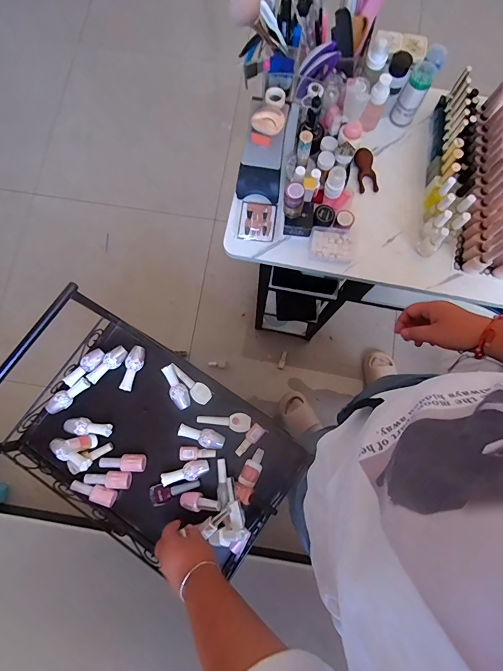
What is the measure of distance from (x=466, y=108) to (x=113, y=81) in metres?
2.167

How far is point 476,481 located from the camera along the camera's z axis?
20.8 cm

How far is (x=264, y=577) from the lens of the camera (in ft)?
3.654

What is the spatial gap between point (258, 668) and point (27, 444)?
1.990 ft

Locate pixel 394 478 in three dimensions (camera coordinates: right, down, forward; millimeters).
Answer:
(109, 109, 271)

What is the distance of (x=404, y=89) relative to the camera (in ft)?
2.175

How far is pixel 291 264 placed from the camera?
2.200 ft

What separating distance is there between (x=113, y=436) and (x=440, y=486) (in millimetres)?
636

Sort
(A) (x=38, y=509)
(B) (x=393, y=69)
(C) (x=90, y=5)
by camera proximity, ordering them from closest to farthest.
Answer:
(B) (x=393, y=69)
(A) (x=38, y=509)
(C) (x=90, y=5)

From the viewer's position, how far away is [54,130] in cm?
196.4

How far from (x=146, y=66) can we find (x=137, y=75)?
0.249 feet

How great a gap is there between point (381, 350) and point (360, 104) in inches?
35.78

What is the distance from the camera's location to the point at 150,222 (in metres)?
1.430

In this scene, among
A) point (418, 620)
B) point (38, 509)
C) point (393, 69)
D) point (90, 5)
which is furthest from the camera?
point (90, 5)

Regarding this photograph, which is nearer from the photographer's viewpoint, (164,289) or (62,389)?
(62,389)

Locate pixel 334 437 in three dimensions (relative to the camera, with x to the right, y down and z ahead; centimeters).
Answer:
(11.4, 14.0, 48.8)

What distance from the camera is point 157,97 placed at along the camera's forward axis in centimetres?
218.1

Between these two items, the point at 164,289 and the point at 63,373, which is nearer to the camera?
the point at 63,373

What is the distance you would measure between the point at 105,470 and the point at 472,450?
2.103 feet

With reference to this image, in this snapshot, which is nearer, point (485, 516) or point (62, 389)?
point (485, 516)

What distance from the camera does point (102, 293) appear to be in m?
1.384

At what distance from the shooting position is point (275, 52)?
66.9cm

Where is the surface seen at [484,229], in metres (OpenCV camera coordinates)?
(0.418, -0.190, 0.640)
